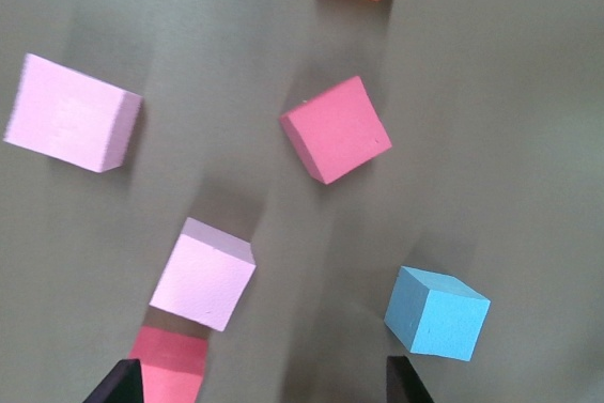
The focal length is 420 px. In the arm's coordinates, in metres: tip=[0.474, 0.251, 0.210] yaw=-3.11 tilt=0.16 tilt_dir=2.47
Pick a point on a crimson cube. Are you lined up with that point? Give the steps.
Crimson cube: at (334, 128)
Going straight down, the gripper lands at: (249, 231)
Offset right in the image ~ 0.064 m
Offset up in the image ~ 0.089 m
Image right, in the arm's axes = (cos(yaw), sin(yaw)) = (cos(-3.11), sin(-3.11)) = (-1.000, -0.032)
Image up, in the arm's axes = (-sin(yaw), cos(yaw)) = (0.032, -1.000)
Move = offset right * image right + offset up * image up = 0.064 * (-1.000, -0.032) + 0.089 * (0.032, -1.000) = (-0.061, -0.091) m
New position = tip + move = (0.474, 0.251) + (-0.061, -0.091) = (0.413, 0.160) m
Distance to move = sqrt((-0.061)**2 + (-0.091)**2) = 0.110 m
Lined up (within 0.02 m)? 0.110 >= 0.02, so no
